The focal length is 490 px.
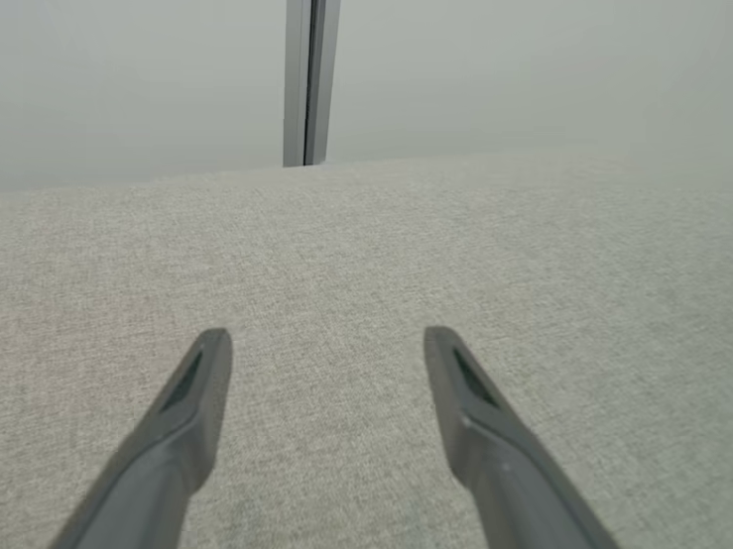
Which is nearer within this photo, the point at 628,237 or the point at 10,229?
the point at 10,229

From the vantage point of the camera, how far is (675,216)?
0.35 meters

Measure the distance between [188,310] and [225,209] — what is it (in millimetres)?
100

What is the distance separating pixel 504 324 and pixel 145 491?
0.566 ft

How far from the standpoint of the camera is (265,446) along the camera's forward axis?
0.15m

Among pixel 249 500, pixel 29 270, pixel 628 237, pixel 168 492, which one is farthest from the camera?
pixel 628 237

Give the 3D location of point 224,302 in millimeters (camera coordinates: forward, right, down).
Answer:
(208, -61, 12)

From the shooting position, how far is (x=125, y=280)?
0.709ft

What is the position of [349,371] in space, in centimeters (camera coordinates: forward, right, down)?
(18.1, -0.6, 3.6)

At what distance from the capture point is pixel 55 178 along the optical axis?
0.53 m

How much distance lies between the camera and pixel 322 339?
193mm

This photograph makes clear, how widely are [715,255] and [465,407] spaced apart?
29.9 cm

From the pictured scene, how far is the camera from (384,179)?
1.111 ft

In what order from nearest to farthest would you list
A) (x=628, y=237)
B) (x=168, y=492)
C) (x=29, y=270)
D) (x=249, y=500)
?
(x=168, y=492), (x=249, y=500), (x=29, y=270), (x=628, y=237)

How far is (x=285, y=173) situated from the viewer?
0.34 meters

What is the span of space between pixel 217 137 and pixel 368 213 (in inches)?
14.83

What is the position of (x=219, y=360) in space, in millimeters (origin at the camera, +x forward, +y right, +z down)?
(91, -28, 16)

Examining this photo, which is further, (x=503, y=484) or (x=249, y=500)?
(x=249, y=500)

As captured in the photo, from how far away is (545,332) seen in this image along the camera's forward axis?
0.694 feet

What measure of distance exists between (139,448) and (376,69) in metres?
0.65

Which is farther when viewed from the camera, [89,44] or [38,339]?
[89,44]

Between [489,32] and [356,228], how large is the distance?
54.0 cm

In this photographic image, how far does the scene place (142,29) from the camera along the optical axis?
499mm
